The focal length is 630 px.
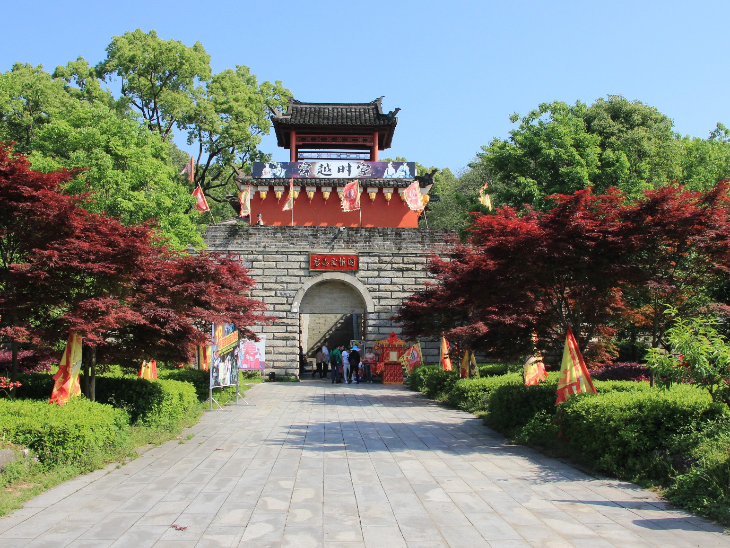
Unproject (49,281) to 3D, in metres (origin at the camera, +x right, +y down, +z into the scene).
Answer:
(-4.12, 0.10, 8.15)

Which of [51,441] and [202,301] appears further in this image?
[202,301]

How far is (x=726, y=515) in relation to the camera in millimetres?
4949

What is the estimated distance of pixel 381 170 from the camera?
2531 centimetres

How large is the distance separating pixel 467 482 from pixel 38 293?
595 centimetres

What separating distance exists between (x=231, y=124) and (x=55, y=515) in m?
26.0

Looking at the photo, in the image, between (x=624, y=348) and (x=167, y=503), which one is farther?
(x=624, y=348)

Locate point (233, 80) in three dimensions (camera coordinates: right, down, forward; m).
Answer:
(-6.32, -9.25, 30.09)

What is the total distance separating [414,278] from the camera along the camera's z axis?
70.0 ft

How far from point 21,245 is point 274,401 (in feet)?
23.8

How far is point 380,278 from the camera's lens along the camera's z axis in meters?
21.2

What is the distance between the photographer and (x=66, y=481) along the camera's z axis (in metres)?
6.24

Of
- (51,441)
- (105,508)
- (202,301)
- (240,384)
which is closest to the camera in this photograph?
(105,508)

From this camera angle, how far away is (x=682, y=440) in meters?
6.17

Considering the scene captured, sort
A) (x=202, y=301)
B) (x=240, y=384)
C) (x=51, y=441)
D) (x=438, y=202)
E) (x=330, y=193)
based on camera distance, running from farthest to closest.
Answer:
1. (x=438, y=202)
2. (x=330, y=193)
3. (x=240, y=384)
4. (x=202, y=301)
5. (x=51, y=441)

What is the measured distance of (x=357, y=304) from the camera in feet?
70.8

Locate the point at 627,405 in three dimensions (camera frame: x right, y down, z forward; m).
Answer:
(2.82, 1.41, 6.84)

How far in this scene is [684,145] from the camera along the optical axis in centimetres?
2575

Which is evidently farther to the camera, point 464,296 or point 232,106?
point 232,106

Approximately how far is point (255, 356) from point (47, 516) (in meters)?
13.9

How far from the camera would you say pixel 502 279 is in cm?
1011

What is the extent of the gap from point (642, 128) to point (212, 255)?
57.1 feet

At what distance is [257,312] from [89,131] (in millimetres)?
8570
